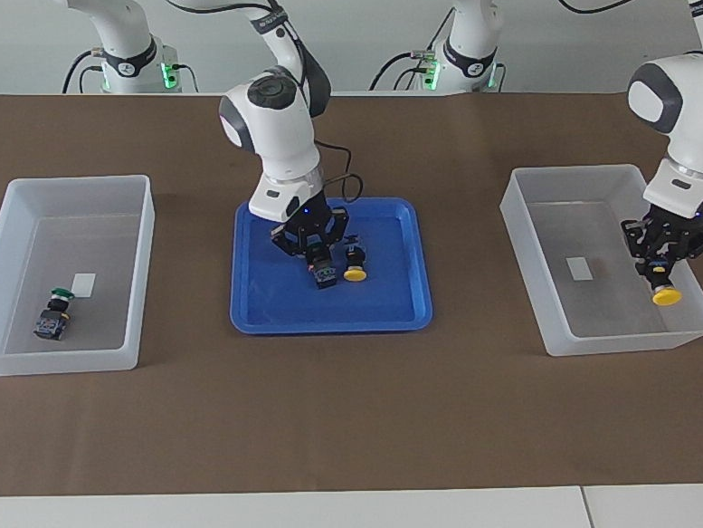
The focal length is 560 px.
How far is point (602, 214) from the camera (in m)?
1.08
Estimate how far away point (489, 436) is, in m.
0.83
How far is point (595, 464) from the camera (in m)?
0.81
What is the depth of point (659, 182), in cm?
74.2
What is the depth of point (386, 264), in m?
1.00
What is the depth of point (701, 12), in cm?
79.1
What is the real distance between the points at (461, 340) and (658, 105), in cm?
45.3
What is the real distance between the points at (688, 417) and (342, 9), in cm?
144.1
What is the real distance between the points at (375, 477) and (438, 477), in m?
0.09
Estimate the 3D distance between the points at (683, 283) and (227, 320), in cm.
74.7
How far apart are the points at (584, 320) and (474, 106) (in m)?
0.51
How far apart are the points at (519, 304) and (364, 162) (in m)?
0.40
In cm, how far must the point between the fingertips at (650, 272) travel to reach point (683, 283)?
6.6
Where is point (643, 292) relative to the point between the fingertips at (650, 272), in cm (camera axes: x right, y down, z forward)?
4.4, 4.8, 9.1
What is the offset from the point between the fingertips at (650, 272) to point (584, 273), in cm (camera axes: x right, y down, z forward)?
-5.9, 1.4, 9.7
